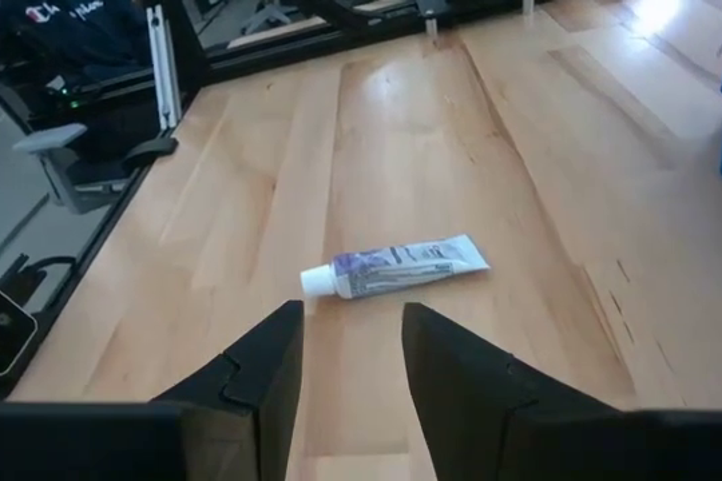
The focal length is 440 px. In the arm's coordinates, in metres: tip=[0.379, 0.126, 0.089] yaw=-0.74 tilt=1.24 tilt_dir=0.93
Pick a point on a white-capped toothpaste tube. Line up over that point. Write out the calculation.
White-capped toothpaste tube: at (368, 273)
Going straight down, the gripper lands at: (415, 474)
Offset right in the image ≈ -0.008 m
Offset up in the image ≈ 0.102 m
Image right, in the arm's axes = (cos(yaw), sin(yaw)) = (cos(-0.74), sin(-0.74)) = (0.738, -0.674)
Image up, in the arm's axes = (-sin(yaw), cos(yaw)) = (0.674, 0.738)
Move = offset right × image right + offset up × image up = -0.008 × (0.738, -0.674) + 0.102 × (0.674, 0.738) = (0.063, 0.081) m
Goal = tip + move = (0.379, 0.126) + (0.063, 0.081) = (0.442, 0.207) m
Distance to move = √(0.063² + 0.081²) = 0.103 m
Already lined up (within 0.02 m)? 0.103 ≥ 0.02, so no
